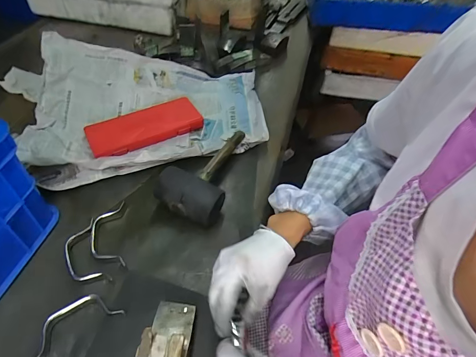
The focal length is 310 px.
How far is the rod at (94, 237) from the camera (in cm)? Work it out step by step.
Edge pixels: (123, 200), (124, 267)
Real span: about 11.4 cm
Span in the image = sqrt((124 - 123)^2 + (267 - 200)^2) = 67 px
Depth = focal length * real span / span in the image = 310 * 11.4 / 67 = 52.7 cm
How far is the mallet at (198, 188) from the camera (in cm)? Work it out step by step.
Edge pixels: (237, 131), (207, 227)
Real span: about 19.5 cm
Span in the image = sqrt((237 - 207)^2 + (227 - 131)^2) = 101 px
Depth = focal length * real span / span in the image = 310 * 19.5 / 101 = 59.9 cm
